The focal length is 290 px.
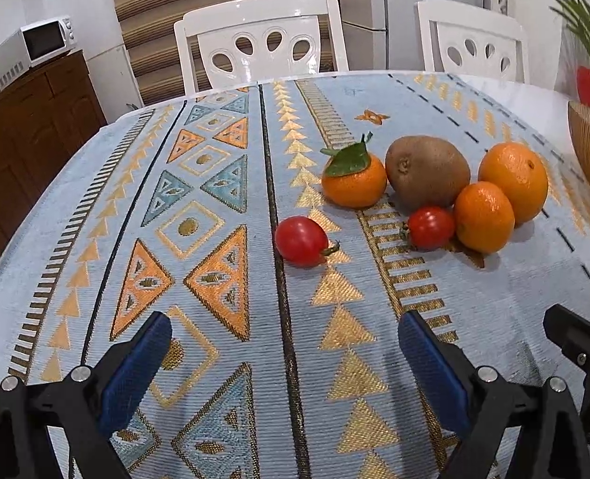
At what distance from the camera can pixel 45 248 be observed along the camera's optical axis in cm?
21.2

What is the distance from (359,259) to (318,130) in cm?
17.7

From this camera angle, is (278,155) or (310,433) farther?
(278,155)

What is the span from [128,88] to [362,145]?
1.89 meters

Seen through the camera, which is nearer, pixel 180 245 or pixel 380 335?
pixel 380 335

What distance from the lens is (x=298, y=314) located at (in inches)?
6.02

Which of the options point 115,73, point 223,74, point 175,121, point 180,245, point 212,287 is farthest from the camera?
point 115,73

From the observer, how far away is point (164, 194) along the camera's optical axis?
0.24 m

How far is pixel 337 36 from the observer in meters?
0.52

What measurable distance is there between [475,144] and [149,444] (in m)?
0.37

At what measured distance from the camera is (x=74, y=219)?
0.782 feet

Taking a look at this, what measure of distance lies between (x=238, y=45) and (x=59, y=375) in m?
0.68

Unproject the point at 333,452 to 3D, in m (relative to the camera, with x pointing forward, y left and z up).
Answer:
(0.101, -0.018, -0.093)

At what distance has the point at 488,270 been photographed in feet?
0.51

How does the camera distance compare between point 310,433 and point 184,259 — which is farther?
point 184,259

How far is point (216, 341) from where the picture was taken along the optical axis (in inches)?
5.69

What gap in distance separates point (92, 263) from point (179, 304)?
99 millimetres

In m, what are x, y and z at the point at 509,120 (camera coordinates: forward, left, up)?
(0.306, -0.311, 0.169)

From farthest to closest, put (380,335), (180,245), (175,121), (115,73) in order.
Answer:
(115,73) > (175,121) > (180,245) > (380,335)

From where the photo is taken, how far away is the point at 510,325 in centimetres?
12.8

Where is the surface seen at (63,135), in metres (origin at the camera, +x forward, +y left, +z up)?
(1.016, 1.134, 0.511)

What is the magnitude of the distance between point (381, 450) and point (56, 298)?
0.24 m

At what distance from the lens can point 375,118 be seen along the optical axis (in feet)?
1.01
